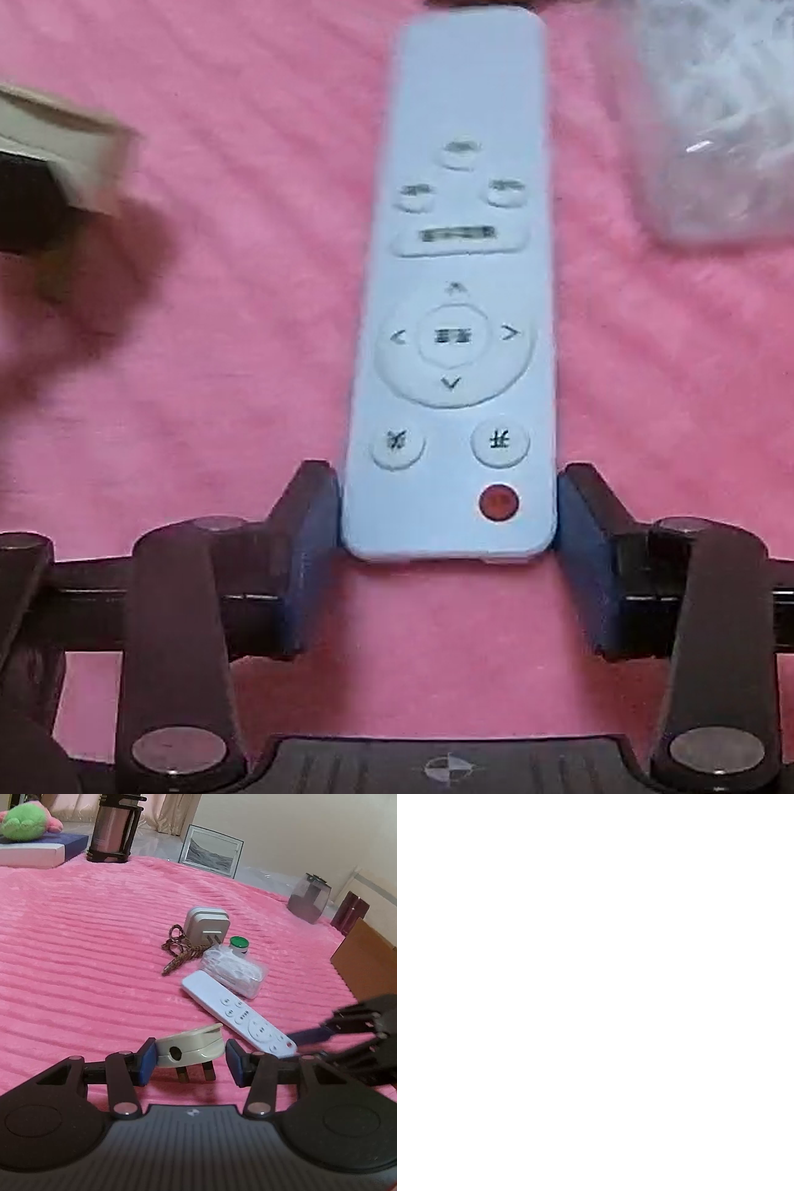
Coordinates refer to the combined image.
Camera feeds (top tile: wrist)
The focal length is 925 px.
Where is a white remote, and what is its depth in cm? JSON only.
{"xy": [453, 284], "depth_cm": 17.6}
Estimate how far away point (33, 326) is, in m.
0.198
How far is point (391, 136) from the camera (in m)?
0.214
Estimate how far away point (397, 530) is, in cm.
14.6
